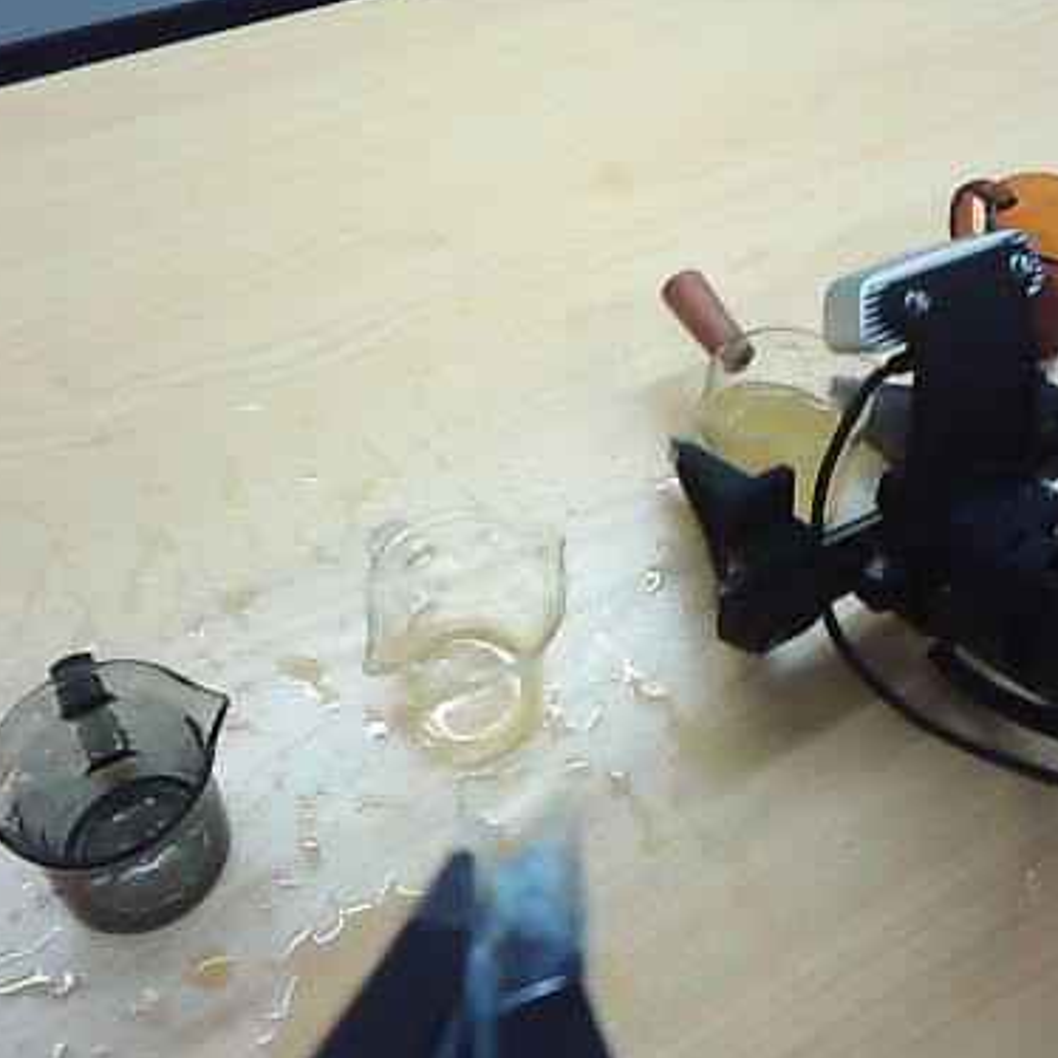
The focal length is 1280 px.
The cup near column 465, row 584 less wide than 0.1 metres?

Yes

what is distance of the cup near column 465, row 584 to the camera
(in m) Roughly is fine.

0.46 metres

